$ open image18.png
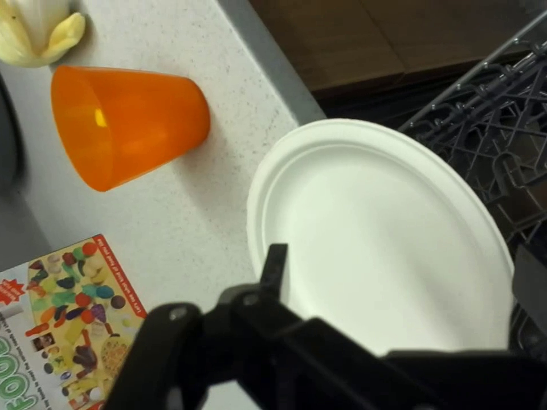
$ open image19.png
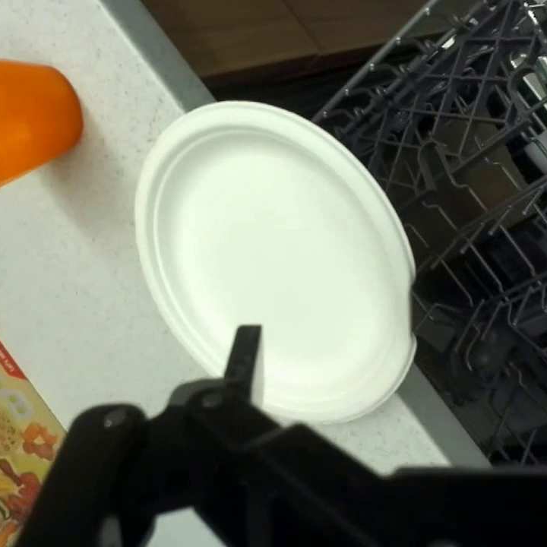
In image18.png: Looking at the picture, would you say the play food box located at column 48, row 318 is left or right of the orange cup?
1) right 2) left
2)
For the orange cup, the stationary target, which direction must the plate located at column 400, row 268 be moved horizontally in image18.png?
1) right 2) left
2)
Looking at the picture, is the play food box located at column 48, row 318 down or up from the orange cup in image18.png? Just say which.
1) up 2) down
2)
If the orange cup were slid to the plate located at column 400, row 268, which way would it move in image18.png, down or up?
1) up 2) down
2)
